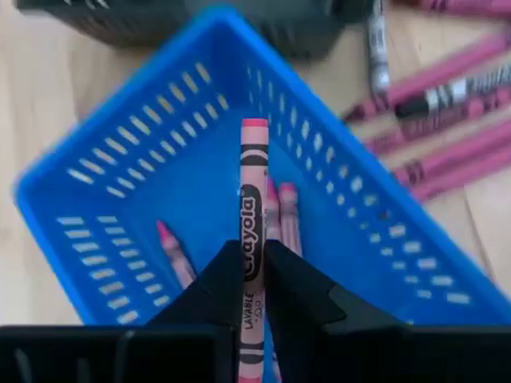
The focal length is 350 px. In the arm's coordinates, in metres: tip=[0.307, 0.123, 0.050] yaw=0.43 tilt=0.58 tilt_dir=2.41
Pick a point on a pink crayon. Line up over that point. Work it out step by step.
Pink crayon: at (251, 202)
Where the gripper would land: (277, 253)
Error right in the image ≈ 0.000 m
Error up in the image ≈ 0.014 m
Image right, in the arm's axes = (cos(yaw), sin(yaw)) = (cos(0.43), sin(0.43)) = (0.909, 0.417)
Image up, in the arm's axes = (-sin(yaw), cos(yaw)) = (-0.417, 0.909)
Move = error right × image right + error up × image up = 0.000 × (0.909, 0.417) + 0.014 × (-0.417, 0.909) = (-0.006, 0.013) m
Target = tip + move = (0.307, 0.123) + (-0.006, 0.013) = (0.301, 0.136) m
Length of the move = √((-0.006)² + 0.013²) = 0.014 m
Lined up already (within 0.02 m)? 0.014 < 0.02, so yes
